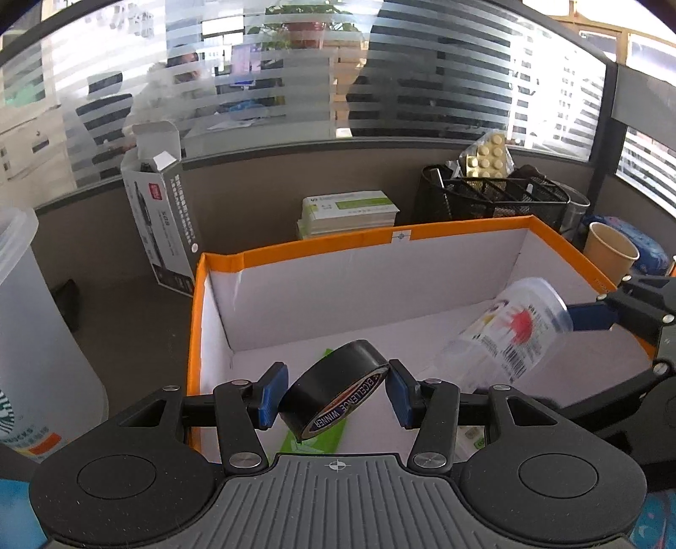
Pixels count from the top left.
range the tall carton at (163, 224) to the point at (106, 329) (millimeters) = 140
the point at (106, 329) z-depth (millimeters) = 274
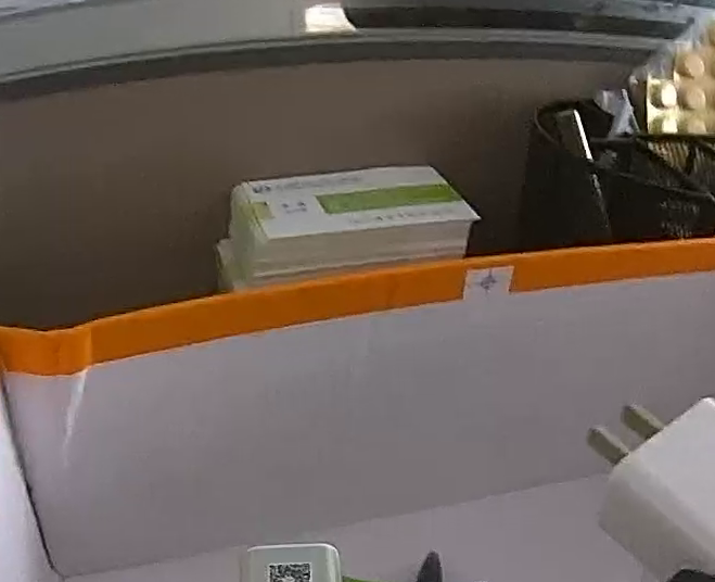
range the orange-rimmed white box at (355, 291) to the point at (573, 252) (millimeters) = 68
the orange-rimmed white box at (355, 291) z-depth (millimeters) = 220
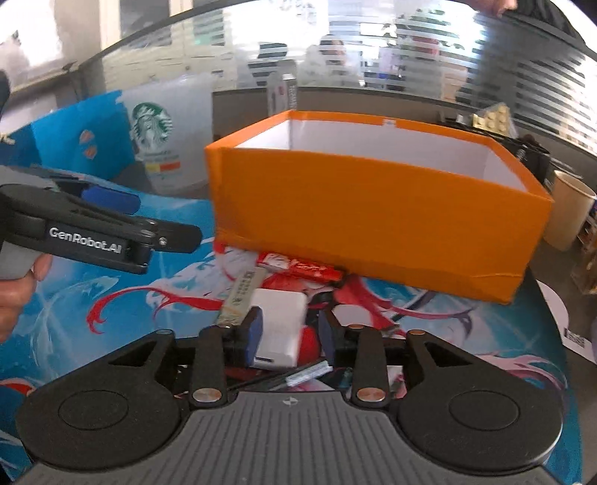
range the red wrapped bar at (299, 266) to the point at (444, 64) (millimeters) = 428
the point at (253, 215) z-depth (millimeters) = 238
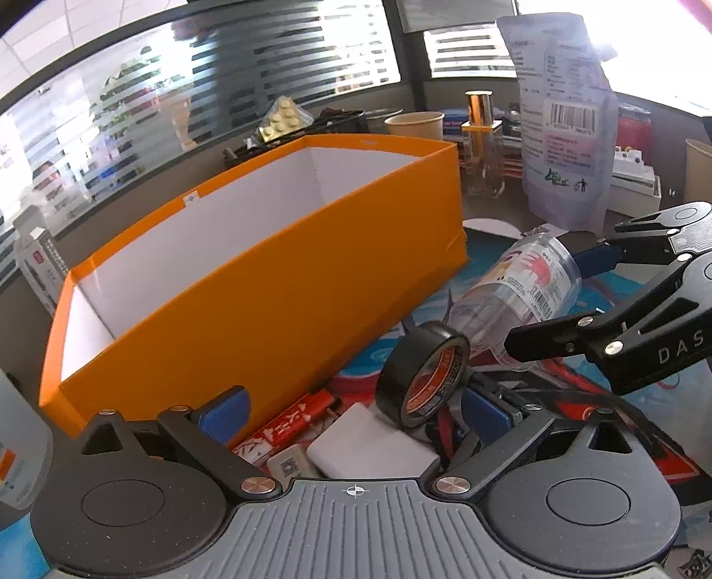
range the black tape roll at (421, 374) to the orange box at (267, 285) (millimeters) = 79
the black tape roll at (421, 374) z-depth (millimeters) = 142
